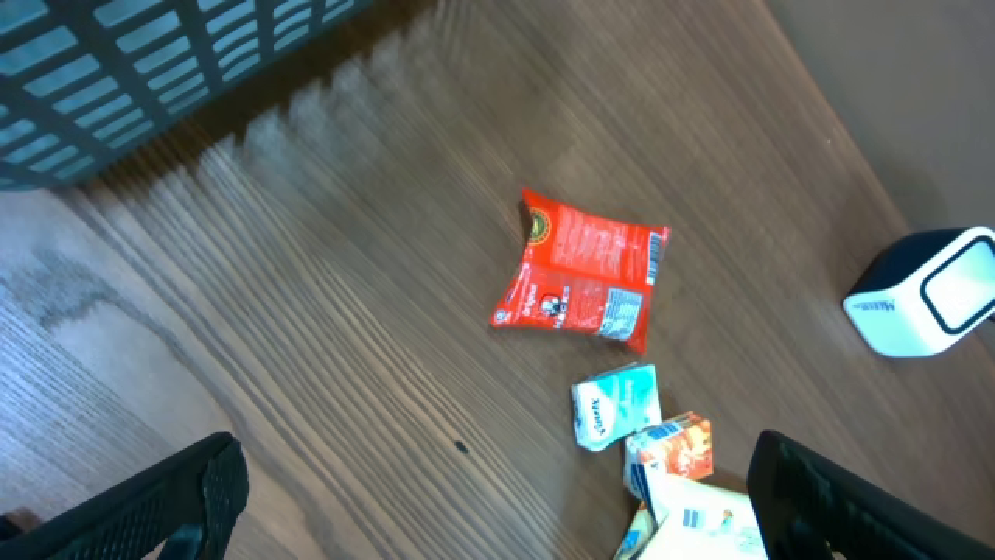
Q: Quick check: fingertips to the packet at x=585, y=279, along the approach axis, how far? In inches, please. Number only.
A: 10.9
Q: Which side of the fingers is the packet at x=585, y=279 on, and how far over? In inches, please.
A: right: 2.6
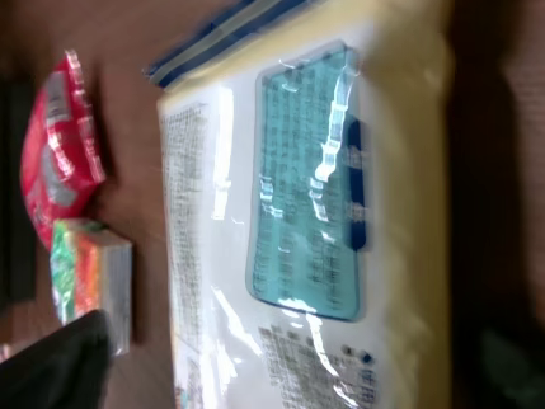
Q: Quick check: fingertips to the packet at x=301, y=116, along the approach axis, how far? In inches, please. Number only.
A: 0.9
